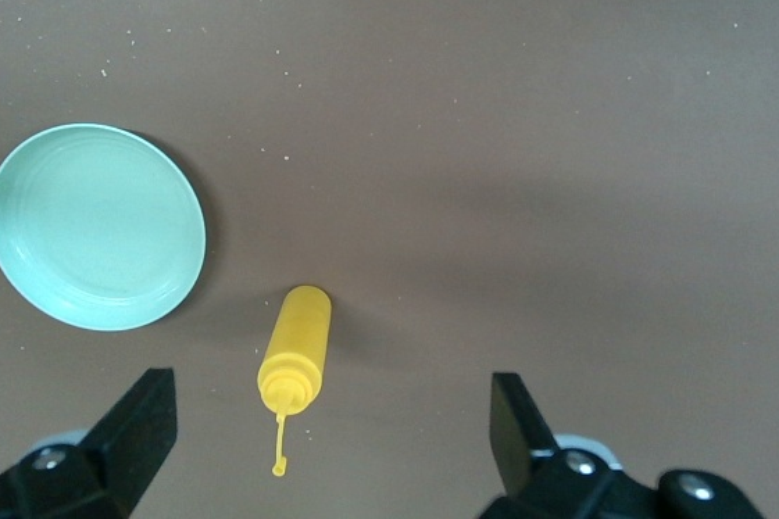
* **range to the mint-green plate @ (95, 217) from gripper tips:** 42.6 centimeters
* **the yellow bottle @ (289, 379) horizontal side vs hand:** left
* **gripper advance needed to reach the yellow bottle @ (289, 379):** 21.1 centimeters
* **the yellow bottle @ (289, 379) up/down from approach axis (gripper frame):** down: 10.3 centimeters
